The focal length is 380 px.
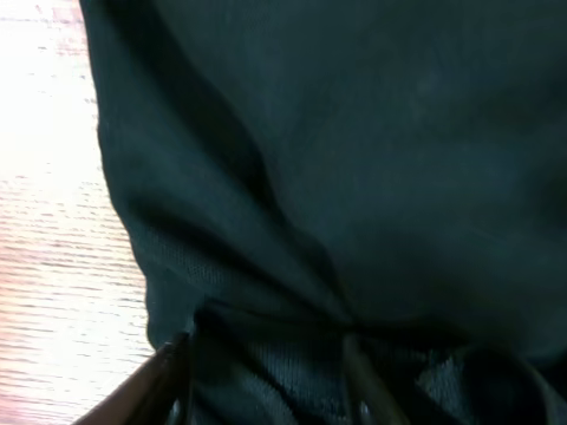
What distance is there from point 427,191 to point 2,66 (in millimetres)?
134

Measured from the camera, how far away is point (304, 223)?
11.5 cm

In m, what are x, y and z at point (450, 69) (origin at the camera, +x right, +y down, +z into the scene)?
(0.045, -0.039, 0.104)

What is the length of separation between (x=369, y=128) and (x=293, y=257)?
0.043 metres

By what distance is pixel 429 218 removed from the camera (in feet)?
0.366

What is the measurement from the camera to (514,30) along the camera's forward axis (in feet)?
0.333

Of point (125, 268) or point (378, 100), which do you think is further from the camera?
point (125, 268)

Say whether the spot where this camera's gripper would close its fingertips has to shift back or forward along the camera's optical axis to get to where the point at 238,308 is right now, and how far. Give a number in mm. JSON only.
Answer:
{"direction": "forward", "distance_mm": 23}

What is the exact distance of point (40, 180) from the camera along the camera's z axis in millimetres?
123

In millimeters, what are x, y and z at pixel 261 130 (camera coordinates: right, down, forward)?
(-6, -24, 112)

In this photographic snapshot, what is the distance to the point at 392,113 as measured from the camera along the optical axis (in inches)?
4.23

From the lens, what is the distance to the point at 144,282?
0.426 feet

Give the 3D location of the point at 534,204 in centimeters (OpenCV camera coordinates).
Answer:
(7.2, -0.2, 11.0)

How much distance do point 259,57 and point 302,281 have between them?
2.59 inches

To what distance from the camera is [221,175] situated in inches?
4.33

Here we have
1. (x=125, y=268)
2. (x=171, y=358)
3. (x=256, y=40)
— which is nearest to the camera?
(x=171, y=358)

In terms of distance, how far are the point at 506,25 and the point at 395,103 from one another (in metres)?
0.034

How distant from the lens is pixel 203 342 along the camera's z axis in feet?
0.393

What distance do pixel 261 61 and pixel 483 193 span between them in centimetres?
7.3

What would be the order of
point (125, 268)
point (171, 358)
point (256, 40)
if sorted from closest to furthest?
point (171, 358) → point (256, 40) → point (125, 268)

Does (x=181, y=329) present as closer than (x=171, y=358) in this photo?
No

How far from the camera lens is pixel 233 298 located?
4.57 inches

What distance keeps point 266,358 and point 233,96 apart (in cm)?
7.9

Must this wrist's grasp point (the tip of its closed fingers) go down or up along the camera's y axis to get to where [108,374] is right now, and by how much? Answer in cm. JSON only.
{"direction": "down", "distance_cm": 2.5}

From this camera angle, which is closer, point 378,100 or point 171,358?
point 171,358

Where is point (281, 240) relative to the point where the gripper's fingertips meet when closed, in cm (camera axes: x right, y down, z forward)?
(0.1, -2.6, 1.9)

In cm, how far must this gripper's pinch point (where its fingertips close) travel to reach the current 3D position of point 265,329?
2.4
